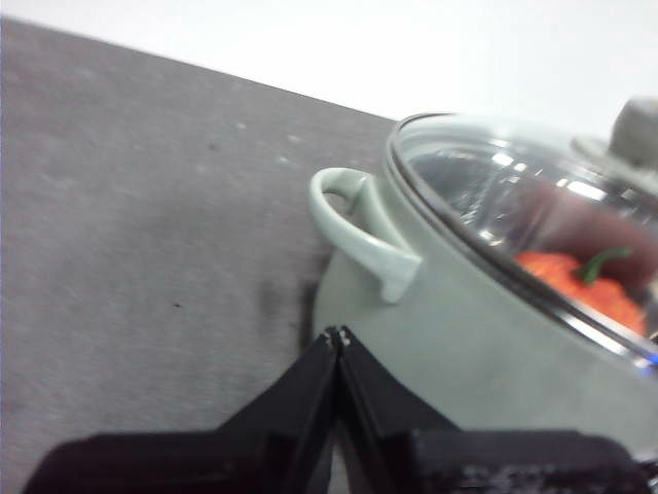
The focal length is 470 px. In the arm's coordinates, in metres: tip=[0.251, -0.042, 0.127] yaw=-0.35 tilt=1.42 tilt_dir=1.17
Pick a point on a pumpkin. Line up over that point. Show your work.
Pumpkin: at (575, 283)
Spot straight below the gripper: below the image
Gap right in the image: about 0.165 m
Gap up in the image: about 0.140 m
Image right, in the arm's axes = (cos(yaw), sin(yaw)) = (cos(-0.35), sin(-0.35)) = (0.939, -0.343)
Image up, in the arm's axes = (-sin(yaw), cos(yaw)) = (0.343, 0.939)
Move = gap right * image right + gap up * image up = 0.165 * (0.939, -0.343) + 0.140 * (0.343, 0.939) = (0.203, 0.075) m
New position = tip + move = (0.251, -0.042) + (0.203, 0.075) = (0.454, 0.033) m
Length of the move = sqrt(0.203^2 + 0.075^2) = 0.216 m
Lined up before moving (within 0.02 m)? 0.216 >= 0.02, so no
